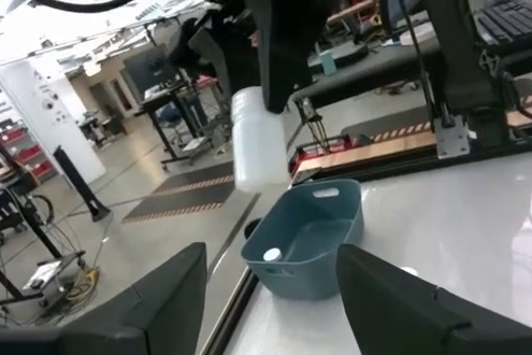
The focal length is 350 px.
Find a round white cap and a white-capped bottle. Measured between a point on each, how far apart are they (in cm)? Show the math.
Round white cap: pixel (273, 254), depth ≈ 50.8 cm
White-capped bottle: pixel (261, 161), depth ≈ 20.7 cm
Gap across the image ≈ 11.0 cm
Depth gap = 50.8 - 20.7 = 30.1 cm
Distance = √(gap across the image² + depth gap²) = √(11.0² + 30.1²) = 32.0 cm
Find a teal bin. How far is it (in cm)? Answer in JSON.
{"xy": [311, 222], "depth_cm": 63.2}
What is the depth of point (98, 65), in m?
5.228
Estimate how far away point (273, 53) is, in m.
0.205
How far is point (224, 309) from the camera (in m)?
0.568
